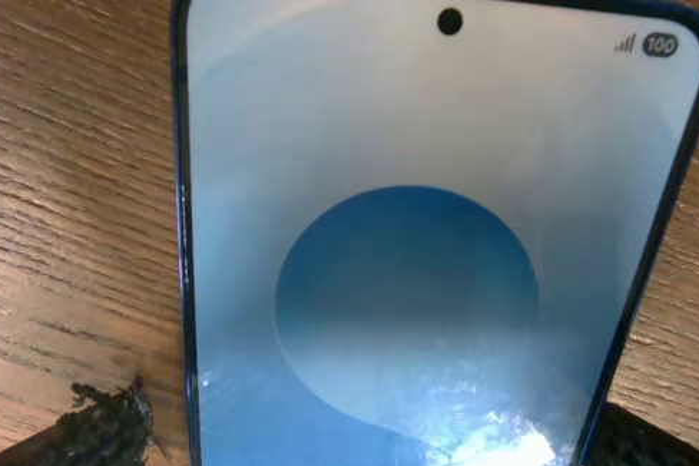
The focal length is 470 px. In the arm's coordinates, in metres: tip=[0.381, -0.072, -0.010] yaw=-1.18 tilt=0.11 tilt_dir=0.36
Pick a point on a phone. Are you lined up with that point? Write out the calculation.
Phone: at (434, 145)
Going straight down, the gripper lands at: (369, 424)
Offset right in the image ≈ 0.010 m
Offset up in the image ≈ 0.055 m
Image right, in the arm's axes = (cos(yaw), sin(yaw)) = (cos(-1.18), sin(-1.18)) = (0.381, -0.925)
Image up, in the arm's axes = (-sin(yaw), cos(yaw)) = (0.925, 0.381)
Move = offset right · image right + offset up · image up = 0.010 · (0.381, -0.925) + 0.055 · (0.925, 0.381) = (0.055, 0.012) m
Goal = tip + move = (0.381, -0.072) + (0.055, 0.012) = (0.436, -0.060) m
Distance to move = √(0.055² + 0.012²) = 0.056 m
Lined up (within 0.02 m)? 0.056 ≥ 0.02, so no
